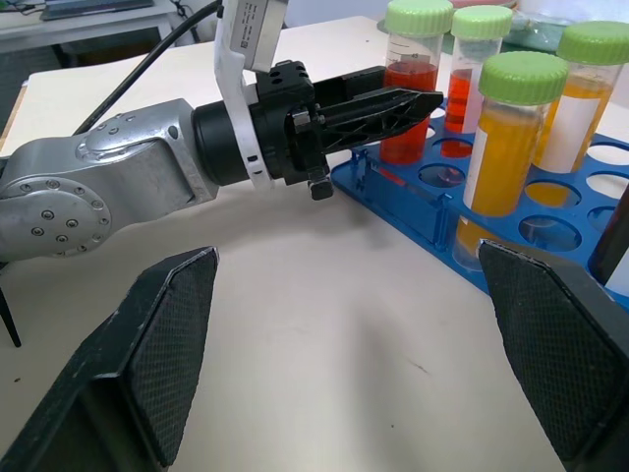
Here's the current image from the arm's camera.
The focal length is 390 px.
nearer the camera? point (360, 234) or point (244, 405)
Point (244, 405).

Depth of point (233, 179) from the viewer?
22.5 cm.

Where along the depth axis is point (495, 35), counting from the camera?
23.5 cm.

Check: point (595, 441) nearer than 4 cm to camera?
No.

